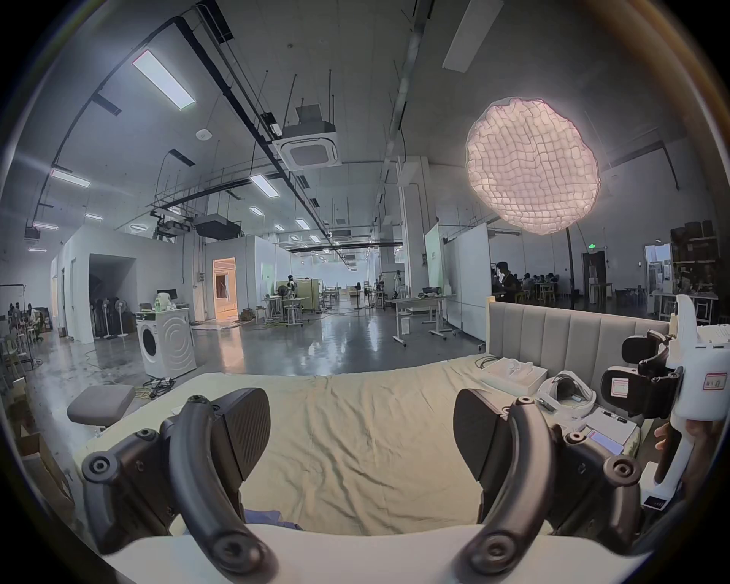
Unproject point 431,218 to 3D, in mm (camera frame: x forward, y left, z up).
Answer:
(6207, -2037, 2284)

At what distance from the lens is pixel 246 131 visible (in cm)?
386.0

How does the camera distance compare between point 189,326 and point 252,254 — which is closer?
point 189,326

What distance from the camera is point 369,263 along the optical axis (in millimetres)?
7568

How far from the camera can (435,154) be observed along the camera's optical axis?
571.7 cm

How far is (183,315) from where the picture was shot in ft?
6.858

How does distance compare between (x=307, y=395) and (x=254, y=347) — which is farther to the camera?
(x=254, y=347)

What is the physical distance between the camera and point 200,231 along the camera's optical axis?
558.5 cm

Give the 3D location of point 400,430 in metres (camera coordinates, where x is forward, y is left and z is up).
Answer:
(0.649, -0.123, -0.478)

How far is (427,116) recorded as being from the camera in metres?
4.023

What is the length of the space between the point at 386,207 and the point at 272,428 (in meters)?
7.840

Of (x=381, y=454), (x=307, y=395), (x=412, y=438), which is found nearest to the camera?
(x=381, y=454)

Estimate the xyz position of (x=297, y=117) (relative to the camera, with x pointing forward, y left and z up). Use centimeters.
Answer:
(397.4, 166.3, 430.5)

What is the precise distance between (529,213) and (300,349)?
352.4cm

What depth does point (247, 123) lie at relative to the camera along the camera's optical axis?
7.602ft

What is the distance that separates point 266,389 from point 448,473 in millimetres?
934

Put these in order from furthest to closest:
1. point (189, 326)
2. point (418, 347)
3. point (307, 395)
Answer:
point (418, 347) > point (189, 326) > point (307, 395)

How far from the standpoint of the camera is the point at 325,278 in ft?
24.305

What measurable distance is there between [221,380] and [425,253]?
599.0 centimetres

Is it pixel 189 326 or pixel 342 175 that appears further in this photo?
pixel 342 175

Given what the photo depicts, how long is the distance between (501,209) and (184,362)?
11.712 ft

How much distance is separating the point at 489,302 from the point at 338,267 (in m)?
6.537

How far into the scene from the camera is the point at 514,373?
0.775 m
